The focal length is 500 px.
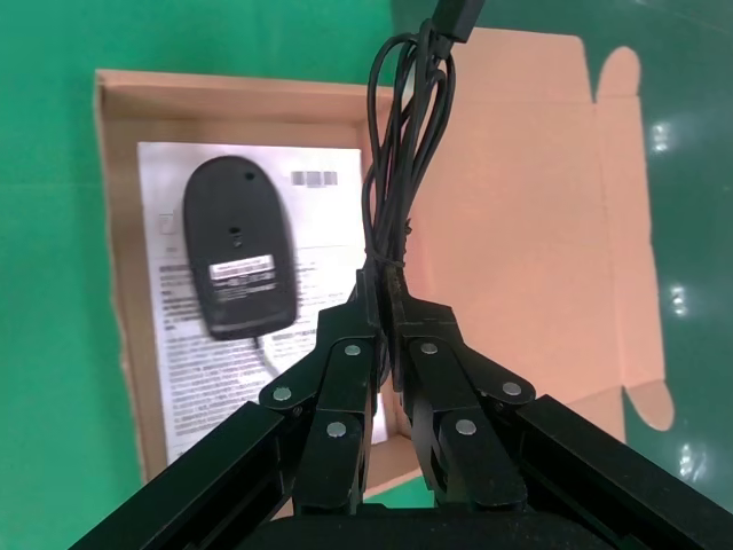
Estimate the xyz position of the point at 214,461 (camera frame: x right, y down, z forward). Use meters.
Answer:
(-0.026, 0.031, 0.083)

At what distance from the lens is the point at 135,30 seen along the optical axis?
298 mm

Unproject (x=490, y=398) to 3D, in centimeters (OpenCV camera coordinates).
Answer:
(2.5, 2.5, 10.1)

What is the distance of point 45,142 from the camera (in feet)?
0.884

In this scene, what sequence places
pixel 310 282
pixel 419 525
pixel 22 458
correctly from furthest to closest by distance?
pixel 310 282 → pixel 22 458 → pixel 419 525

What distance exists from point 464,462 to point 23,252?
0.273m

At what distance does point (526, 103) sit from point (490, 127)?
4.9cm

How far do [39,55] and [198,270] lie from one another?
0.148 m

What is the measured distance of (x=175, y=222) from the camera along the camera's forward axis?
0.299m

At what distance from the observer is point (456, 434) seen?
0.287ft

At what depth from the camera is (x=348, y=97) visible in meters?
0.315

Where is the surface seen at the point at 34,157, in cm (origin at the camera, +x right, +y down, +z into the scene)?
(-18.2, -6.4, 26.6)

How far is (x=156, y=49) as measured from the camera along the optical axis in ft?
0.996

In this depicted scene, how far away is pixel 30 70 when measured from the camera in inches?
10.54

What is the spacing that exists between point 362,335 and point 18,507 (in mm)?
248

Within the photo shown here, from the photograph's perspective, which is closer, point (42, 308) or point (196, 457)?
point (196, 457)

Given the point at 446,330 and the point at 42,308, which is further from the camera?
the point at 42,308

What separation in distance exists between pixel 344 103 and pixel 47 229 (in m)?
0.190

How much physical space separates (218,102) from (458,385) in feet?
0.811

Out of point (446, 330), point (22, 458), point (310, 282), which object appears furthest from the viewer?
point (310, 282)

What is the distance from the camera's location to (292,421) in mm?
99

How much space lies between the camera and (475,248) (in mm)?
365
